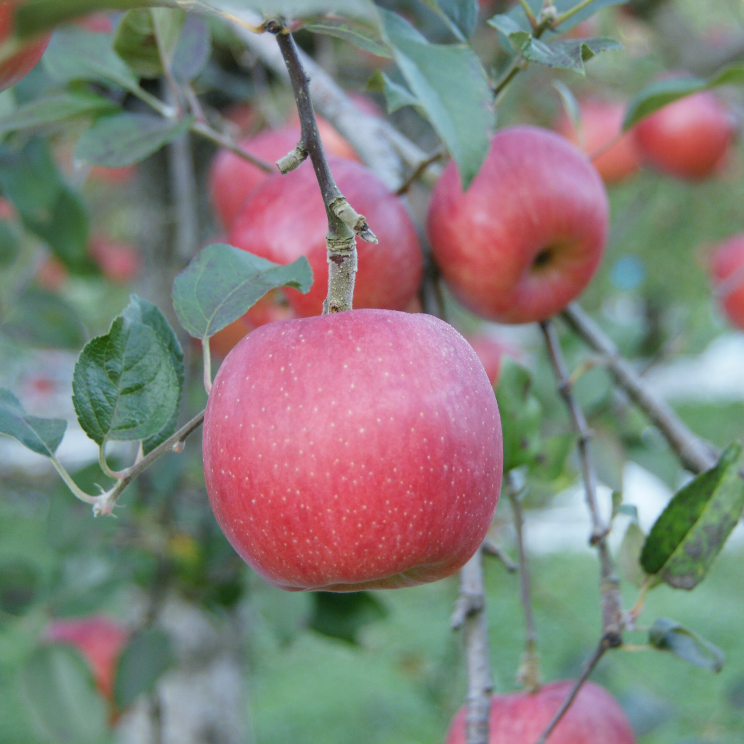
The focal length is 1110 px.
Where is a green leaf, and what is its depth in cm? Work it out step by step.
Location: (447, 92)
Edges: (390, 12), (484, 159)
Size in the image = √((484 − 390)² + (159 − 12)²) = 174 px
Actual size ≈ 6.0 cm
Depth = focal length × actual size ÷ size in the image = 1110 × 6.0 ÷ 174 = 38.3 cm
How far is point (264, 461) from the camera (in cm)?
42.9
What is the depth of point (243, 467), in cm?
43.3
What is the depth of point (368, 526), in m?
0.430
